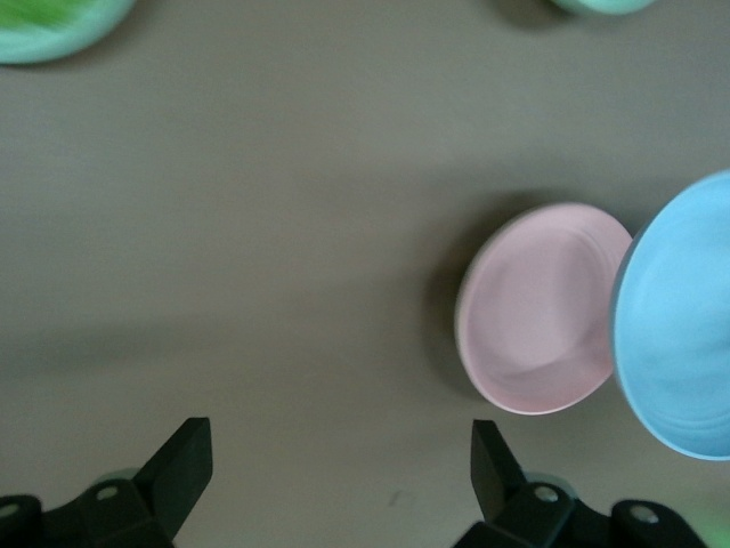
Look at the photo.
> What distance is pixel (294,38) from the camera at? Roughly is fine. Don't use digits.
Three hundred twenty-two millimetres.
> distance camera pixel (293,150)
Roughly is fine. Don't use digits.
Three hundred thirty-nine millimetres.
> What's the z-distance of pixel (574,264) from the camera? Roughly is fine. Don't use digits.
Four hundred seven millimetres.
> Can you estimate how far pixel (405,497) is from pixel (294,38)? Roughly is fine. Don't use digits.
Four hundred eighteen millimetres.
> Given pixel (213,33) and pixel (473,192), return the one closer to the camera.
Pixel (213,33).
